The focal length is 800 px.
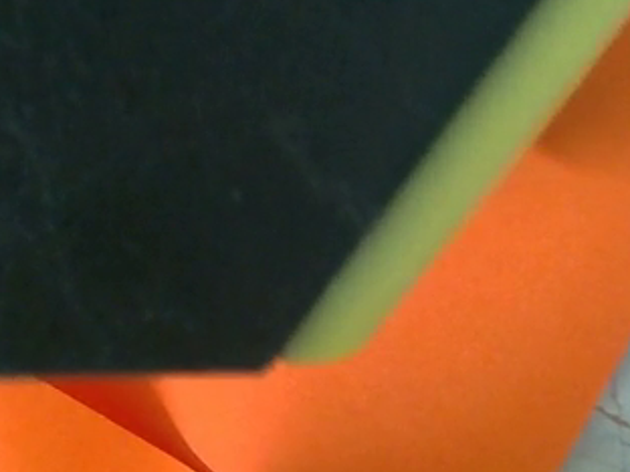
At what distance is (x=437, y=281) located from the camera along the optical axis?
3.34 inches

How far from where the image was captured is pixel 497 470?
8.3 cm

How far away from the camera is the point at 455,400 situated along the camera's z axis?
84mm

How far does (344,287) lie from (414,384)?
0.052 metres

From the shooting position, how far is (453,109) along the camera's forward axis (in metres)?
0.035

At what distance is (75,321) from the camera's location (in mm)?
31

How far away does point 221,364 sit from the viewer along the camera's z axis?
3.5 centimetres

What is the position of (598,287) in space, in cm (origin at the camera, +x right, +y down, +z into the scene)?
(2.7, 0.5, 8.0)

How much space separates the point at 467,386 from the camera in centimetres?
8.4

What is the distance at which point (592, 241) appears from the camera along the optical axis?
80 millimetres

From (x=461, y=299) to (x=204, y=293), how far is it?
55mm

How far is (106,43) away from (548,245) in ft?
0.203

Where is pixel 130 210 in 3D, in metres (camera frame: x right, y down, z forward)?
(-0.007, -0.001, 0.030)

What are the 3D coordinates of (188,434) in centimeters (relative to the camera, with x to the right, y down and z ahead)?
(-1.6, 2.4, 9.6)

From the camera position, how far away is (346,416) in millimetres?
89
